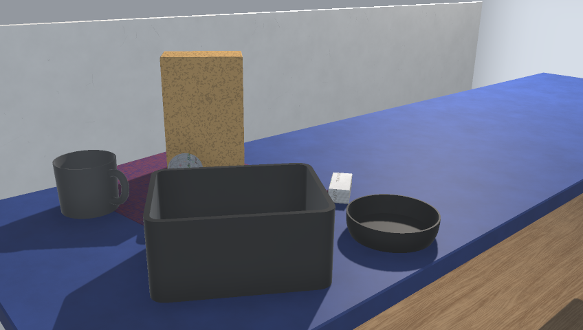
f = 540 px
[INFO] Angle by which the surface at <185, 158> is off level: 5°
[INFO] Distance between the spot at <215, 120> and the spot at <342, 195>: 9.1 in
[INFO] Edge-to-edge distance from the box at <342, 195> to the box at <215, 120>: 5.6 in
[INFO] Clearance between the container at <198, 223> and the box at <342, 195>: 3.7 in
